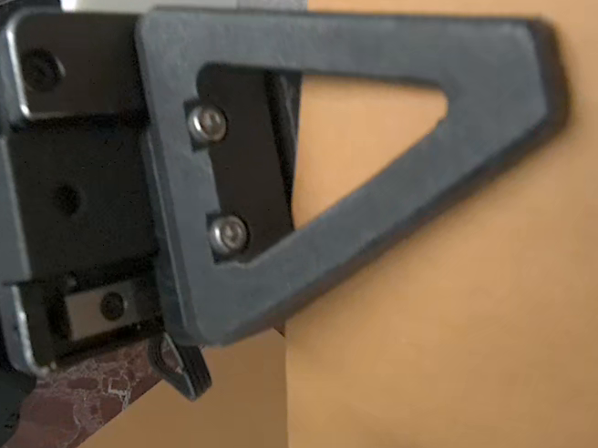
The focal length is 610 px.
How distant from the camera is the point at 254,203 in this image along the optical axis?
0.404 feet

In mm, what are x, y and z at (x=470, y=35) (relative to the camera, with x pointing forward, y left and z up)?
(89, -25, 26)

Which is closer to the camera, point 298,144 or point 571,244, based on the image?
point 571,244

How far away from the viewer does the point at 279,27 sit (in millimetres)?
107

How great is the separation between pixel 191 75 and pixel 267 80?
0.058ft

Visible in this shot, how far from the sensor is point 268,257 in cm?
11.4

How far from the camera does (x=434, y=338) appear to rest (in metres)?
0.112

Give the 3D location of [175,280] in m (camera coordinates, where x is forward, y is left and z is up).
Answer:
(0.128, 0.026, -0.011)

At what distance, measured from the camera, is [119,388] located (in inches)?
25.71

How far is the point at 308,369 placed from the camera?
0.136 meters

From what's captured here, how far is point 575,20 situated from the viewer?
0.085 meters

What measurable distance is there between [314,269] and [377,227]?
0.048ft

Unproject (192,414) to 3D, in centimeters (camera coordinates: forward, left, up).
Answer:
(60.9, 10.6, -17.4)

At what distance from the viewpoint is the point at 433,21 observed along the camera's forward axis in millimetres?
92

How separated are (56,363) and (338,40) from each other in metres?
0.081

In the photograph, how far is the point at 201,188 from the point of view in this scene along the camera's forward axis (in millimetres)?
119

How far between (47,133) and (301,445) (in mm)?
85

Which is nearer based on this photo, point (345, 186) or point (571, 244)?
point (571, 244)

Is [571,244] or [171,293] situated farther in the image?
[171,293]

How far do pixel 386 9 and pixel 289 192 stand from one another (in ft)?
0.139

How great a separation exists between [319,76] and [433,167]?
31 mm
